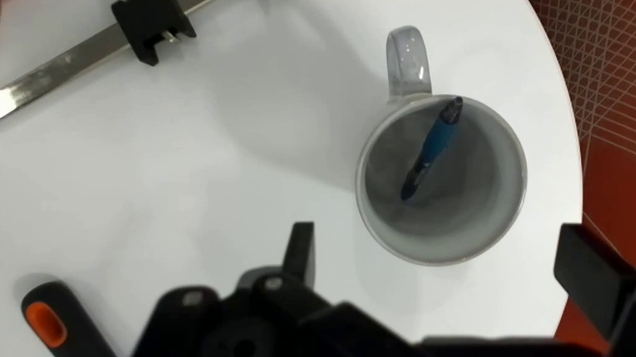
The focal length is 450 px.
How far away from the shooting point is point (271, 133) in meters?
0.350

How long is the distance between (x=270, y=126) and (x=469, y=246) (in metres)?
0.179

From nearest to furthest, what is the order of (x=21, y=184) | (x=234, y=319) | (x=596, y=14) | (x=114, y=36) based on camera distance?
(x=234, y=319) < (x=114, y=36) < (x=21, y=184) < (x=596, y=14)

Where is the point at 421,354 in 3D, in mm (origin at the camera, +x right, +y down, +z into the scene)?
(19, 32, 81)

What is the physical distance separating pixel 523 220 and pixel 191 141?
273 mm

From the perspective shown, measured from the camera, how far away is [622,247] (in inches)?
26.56

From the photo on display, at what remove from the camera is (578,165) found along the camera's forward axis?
1.160 ft

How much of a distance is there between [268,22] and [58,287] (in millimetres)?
256

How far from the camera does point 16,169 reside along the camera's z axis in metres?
0.357

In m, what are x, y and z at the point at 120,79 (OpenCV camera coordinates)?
(-0.144, -0.073, 0.344)

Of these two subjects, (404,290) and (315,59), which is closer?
(315,59)

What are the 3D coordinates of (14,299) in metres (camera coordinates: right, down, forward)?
(-0.240, 0.096, 0.375)

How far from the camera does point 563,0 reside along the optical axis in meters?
0.626

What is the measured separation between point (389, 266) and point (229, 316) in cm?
27.2

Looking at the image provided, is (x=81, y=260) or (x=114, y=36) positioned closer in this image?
(x=114, y=36)

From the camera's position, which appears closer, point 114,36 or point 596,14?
point 114,36

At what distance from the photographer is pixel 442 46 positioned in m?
0.339

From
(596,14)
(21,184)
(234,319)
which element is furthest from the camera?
(596,14)

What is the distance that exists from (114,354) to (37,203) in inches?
5.23

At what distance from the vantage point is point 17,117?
34.9 centimetres

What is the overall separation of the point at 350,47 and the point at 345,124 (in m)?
0.058

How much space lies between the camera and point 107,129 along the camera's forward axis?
1.151ft

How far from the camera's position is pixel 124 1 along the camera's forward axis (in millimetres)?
317
